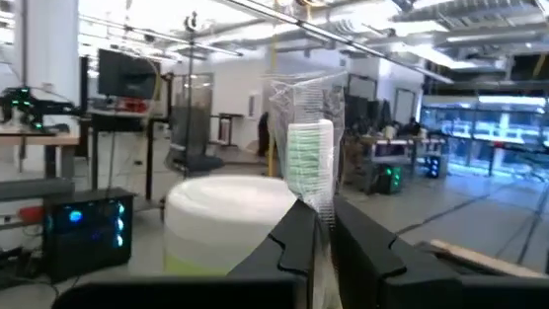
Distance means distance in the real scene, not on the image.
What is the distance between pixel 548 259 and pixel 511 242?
751 millimetres

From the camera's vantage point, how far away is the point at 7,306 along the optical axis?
1.695 metres

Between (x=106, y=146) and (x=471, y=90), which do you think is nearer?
(x=106, y=146)

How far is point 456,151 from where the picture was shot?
5.245 metres

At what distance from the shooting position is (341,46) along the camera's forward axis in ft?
18.007

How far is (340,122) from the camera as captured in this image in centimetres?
10.5

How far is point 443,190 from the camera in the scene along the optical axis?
4.920m

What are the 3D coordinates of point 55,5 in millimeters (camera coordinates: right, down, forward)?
(-2312, -1580, 3467)

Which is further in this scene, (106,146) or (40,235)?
(106,146)

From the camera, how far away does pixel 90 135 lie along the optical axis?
2.667 meters

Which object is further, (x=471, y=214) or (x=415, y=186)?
(x=415, y=186)

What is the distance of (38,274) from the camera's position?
199.2 cm

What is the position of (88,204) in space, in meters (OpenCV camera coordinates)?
(-1.164, 0.316, 2.056)

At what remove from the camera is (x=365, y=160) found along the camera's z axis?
4.786m

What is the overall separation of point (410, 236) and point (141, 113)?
2.754 meters

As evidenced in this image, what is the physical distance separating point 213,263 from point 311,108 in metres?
0.104

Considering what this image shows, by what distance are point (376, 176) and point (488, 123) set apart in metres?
2.155

